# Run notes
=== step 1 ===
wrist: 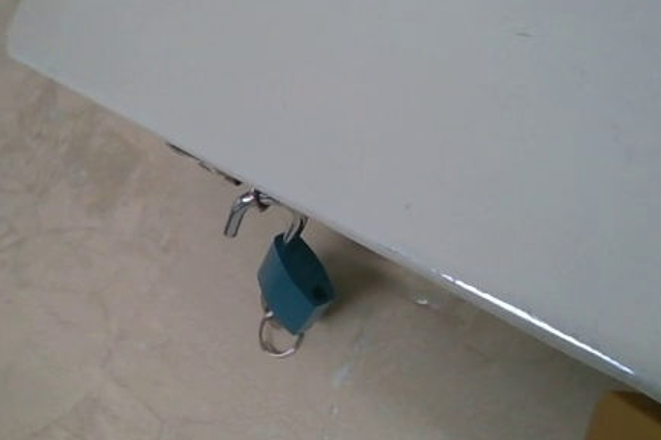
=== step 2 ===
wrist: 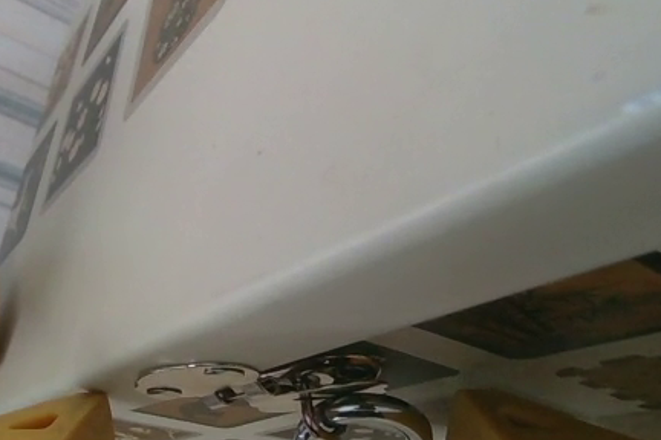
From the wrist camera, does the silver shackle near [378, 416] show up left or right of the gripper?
right
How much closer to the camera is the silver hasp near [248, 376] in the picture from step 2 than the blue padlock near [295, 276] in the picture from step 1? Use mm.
89
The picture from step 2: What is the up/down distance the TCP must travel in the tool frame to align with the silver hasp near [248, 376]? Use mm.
up: 13
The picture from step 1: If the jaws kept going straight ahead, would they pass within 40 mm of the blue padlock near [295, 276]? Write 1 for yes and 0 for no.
1
